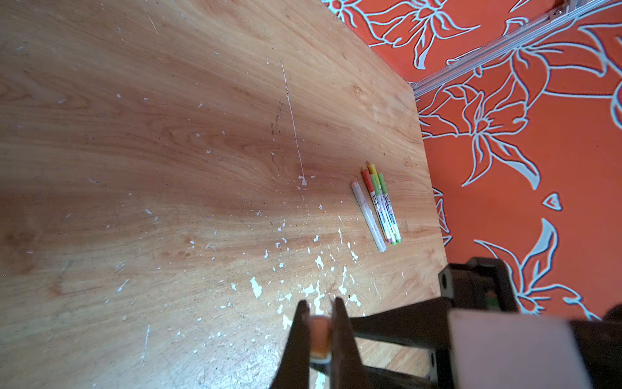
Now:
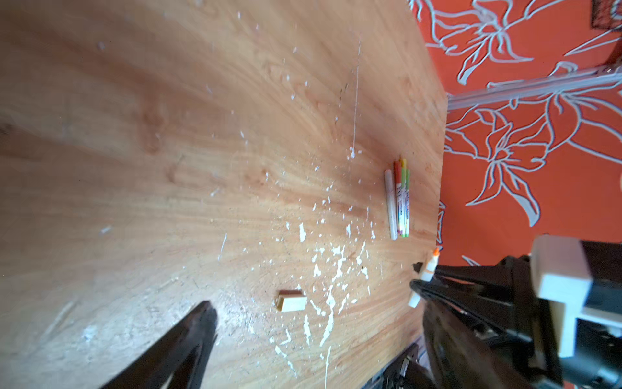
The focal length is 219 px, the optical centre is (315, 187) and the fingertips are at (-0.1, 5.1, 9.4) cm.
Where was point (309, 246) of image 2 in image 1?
[270, 298]
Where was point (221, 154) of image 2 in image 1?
[123, 242]
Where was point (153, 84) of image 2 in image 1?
[15, 201]
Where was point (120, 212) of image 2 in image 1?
out of view
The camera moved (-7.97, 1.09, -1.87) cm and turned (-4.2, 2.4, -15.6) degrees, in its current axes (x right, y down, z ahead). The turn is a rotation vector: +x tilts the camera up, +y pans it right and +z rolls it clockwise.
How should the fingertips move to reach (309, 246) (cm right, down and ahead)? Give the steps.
Same point in image 1: (270, 298)
Lens distortion: small
Corrected for the turn = (270, 298) rotated by (4.2, -2.4, 15.6) degrees = (236, 263)
Parallax in x = 236 - 309 = -73 px
Pixels from centre = 236 - 315 = -79 px
Depth = (focal length * move right - pixels from centre * move ahead) / parallax = (219 * (-7.97) - (-79) * (-1.87)) / (-73) = (-1745.43 - 147.73) / (-73) = -1893.16 / (-73) = 25.9 cm
Right of the camera ~ -0.7 cm
Down from the camera ~ 6.6 cm
Offset = (right, down, depth) - fingertips = (-0.7, 6.6, 25.9) - (-0.1, 5.1, 9.4) = (-0.6, 1.5, 16.5) cm
Between the fingers? no
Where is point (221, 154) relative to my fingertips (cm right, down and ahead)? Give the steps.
Same point in image 1: (123, 242)
Lens distortion: small
Corrected for the turn = (123, 242) rotated by (4.2, -2.4, 15.6) degrees = (102, 171)
Parallax in x = 102 - 221 = -119 px
Pixels from centre = 102 - 315 = -213 px
Depth = (focal length * move right - pixels from centre * move ahead) / parallax = (219 * (-7.97) - (-213) * (-1.87)) / (-119) = (-1745.43 - 398.31) / (-119) = -2143.74 / (-119) = 18.0 cm
Right of the camera ~ -7.9 cm
Down from the camera ~ -2.5 cm
Offset = (right, down, depth) - fingertips = (-7.9, -2.5, 18.0) - (-0.1, 5.1, 9.4) = (-7.8, -7.6, 8.6) cm
Between the fingers? no
